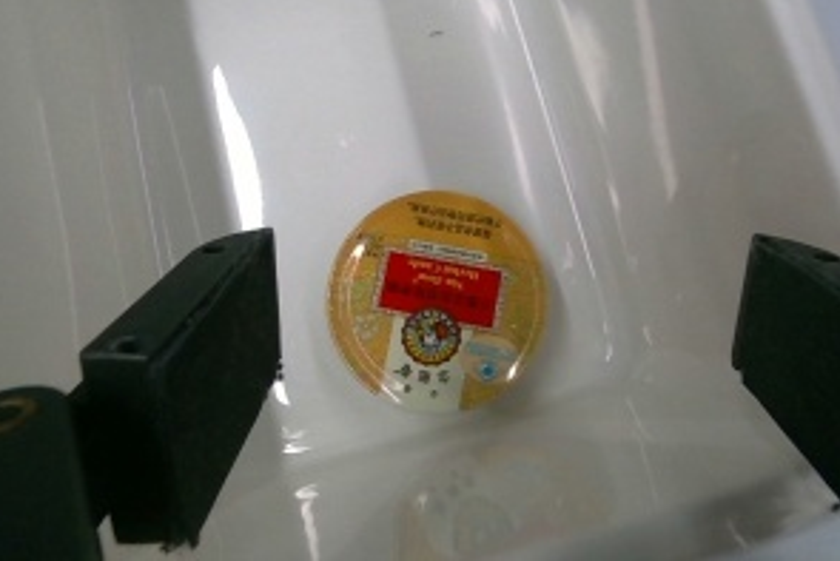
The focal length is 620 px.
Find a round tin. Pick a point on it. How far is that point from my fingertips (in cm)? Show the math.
Where the fingertips would meet: at (494, 266), depth ≈ 11.2 cm
Round tin: at (437, 300), depth ≈ 20.8 cm
Ahead = object depth − fingertip depth = 20.8 − 11.2 = 9.6 cm
Right of the fingertips ≈ -1.2 cm
Down from the fingertips ≈ 1.8 cm
Distance = √(ahead² + right² + down²) = √(9.6² + (-1.2)² + 1.8²) = 9.8 cm
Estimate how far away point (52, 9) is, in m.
0.238
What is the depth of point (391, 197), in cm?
22.8
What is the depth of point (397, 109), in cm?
23.3
